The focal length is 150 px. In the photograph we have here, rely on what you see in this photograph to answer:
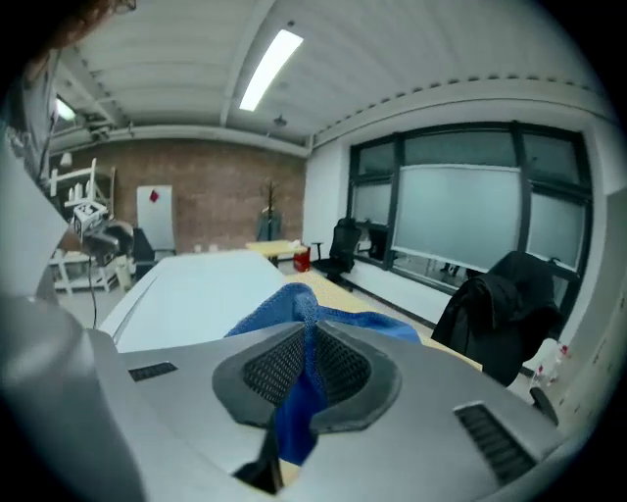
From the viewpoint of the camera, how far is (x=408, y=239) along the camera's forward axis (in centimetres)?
202.7

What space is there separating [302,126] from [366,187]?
178.7 centimetres

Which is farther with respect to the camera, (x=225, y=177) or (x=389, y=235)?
(x=225, y=177)

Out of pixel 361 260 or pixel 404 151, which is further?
pixel 361 260

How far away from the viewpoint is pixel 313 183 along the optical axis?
323.6 cm

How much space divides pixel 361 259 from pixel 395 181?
1.480 meters

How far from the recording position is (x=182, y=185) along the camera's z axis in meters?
2.074

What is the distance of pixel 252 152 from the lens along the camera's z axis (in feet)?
8.648

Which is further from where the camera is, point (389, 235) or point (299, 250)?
point (389, 235)

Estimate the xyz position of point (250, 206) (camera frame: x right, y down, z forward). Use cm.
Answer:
(-125.1, -90.1, 290.3)

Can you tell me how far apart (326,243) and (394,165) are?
189.2cm

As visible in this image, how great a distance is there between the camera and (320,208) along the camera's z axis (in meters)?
3.121

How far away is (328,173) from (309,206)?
923 mm

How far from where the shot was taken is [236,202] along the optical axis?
8.950ft

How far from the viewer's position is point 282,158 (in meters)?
3.033

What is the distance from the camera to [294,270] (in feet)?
10.365

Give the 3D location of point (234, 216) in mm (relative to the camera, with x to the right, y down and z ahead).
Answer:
(-1528, -675, 2770)
